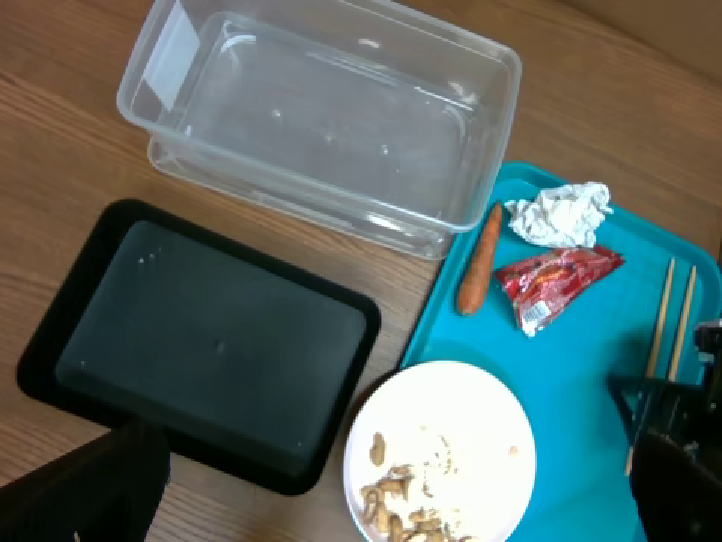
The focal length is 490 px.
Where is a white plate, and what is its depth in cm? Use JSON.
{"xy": [445, 399], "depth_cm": 47.8}
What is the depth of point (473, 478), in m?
0.463
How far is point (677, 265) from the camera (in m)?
0.550
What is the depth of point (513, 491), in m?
0.472
